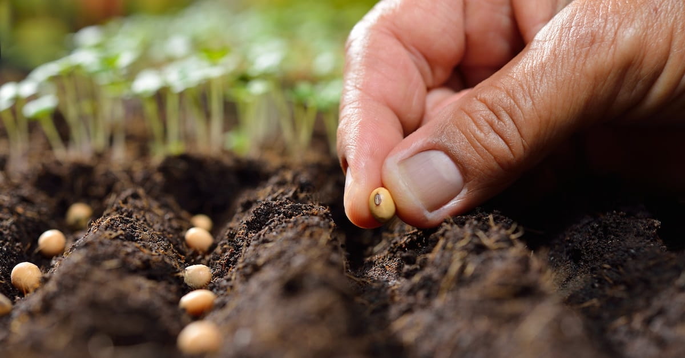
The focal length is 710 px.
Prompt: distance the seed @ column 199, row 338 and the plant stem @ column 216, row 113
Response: 15.5 cm

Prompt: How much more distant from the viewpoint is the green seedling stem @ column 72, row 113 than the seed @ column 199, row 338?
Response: 14.9 cm

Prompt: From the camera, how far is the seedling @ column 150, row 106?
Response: 29.7 cm

